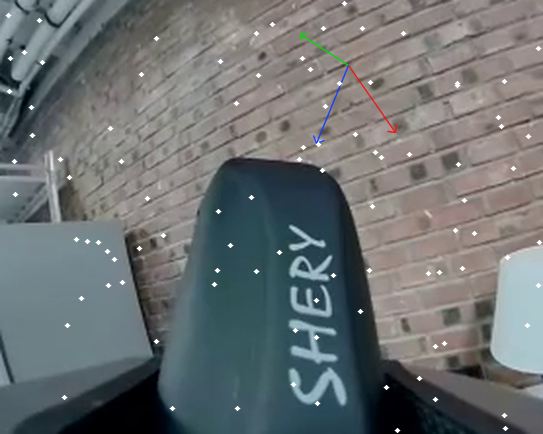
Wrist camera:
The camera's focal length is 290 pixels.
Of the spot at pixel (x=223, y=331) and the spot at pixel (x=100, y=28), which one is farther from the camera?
The spot at pixel (x=100, y=28) lies farther out.

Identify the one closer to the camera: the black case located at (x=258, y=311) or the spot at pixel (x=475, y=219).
The black case located at (x=258, y=311) sits closer.

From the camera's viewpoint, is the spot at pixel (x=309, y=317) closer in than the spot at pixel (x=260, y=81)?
Yes.

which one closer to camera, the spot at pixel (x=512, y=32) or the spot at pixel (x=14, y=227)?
The spot at pixel (x=512, y=32).

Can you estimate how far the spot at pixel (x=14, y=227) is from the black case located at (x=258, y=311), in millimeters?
Around 990 millimetres.

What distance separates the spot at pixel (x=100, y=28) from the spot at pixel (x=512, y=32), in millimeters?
It comes to 1800 millimetres.

